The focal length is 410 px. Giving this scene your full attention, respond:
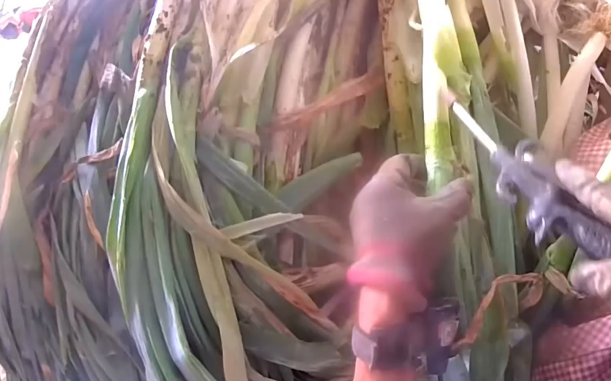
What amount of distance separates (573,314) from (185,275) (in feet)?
1.36

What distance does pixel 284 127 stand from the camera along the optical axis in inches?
17.87

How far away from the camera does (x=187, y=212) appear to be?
1.235 ft

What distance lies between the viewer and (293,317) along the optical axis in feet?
1.40

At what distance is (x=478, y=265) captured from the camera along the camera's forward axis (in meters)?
0.40

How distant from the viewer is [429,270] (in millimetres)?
310

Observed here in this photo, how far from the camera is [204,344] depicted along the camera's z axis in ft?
1.29

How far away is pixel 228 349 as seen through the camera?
1.222 ft

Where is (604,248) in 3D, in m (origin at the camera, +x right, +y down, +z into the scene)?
(0.210, 0.044, 0.236)

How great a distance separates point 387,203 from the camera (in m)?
0.32

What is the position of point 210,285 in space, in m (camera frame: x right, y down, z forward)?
(-0.095, 0.086, 0.382)

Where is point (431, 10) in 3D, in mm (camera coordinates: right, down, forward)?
(119, -190, 390)

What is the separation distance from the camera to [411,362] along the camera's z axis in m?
0.31
